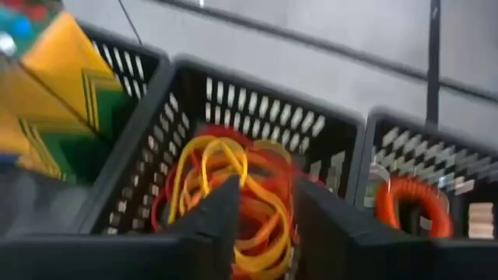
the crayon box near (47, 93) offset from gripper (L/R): left: 8.5 cm
